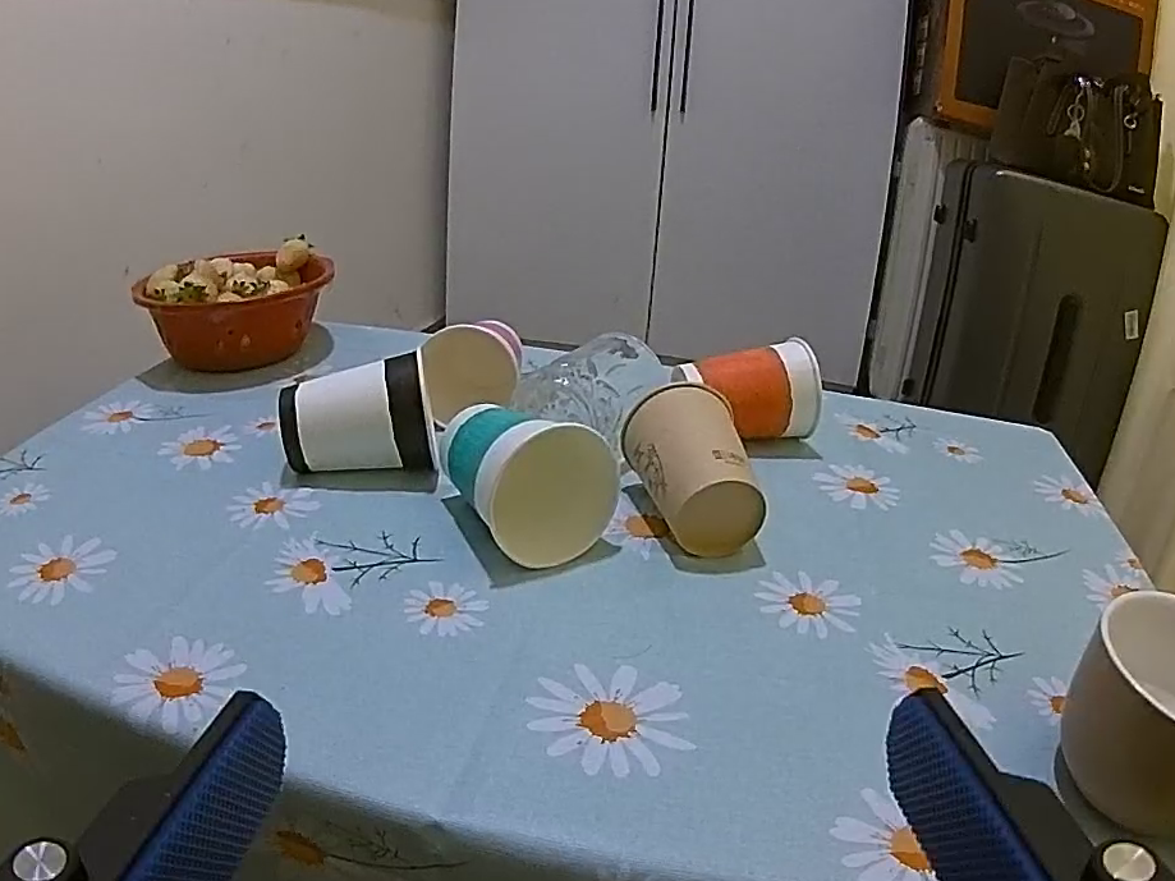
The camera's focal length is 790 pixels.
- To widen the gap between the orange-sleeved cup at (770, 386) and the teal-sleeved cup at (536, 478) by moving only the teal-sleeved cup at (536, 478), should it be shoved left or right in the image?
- Left.
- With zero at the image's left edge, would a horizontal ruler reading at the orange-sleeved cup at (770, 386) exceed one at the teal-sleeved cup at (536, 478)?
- Yes.
